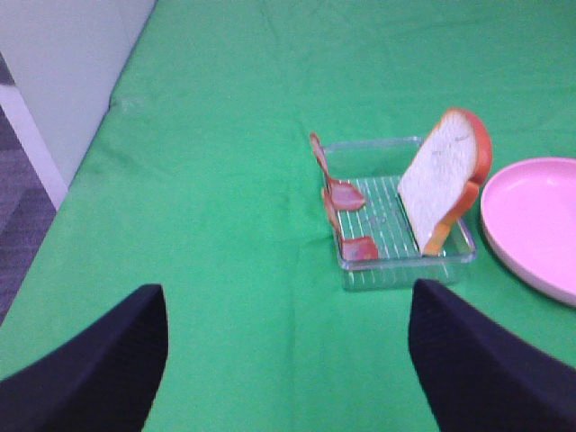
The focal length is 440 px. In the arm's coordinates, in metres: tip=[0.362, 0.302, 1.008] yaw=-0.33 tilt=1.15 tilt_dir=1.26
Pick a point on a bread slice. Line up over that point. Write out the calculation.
Bread slice: pixel (438, 186)
Going straight down, the gripper lands: below the image
Error right in the image ≈ 0.158 m
Error up in the image ≈ 0.273 m
Image right, in the arm's axes = (cos(yaw), sin(yaw)) = (cos(-0.33), sin(-0.33)) = (0.946, -0.324)
Image up, in the arm's axes = (-sin(yaw), cos(yaw)) = (0.324, 0.946)
Move = error right × image right + error up × image up = 0.158 × (0.946, -0.324) + 0.273 × (0.324, 0.946) = (0.238, 0.207) m
Target = tip + move = (0.362, 0.302) + (0.238, 0.207) = (0.600, 0.509) m
Length of the move = √(0.238² + 0.207²) = 0.315 m
Already lined up (within 0.02 m)? 0.315 ≥ 0.02, so no
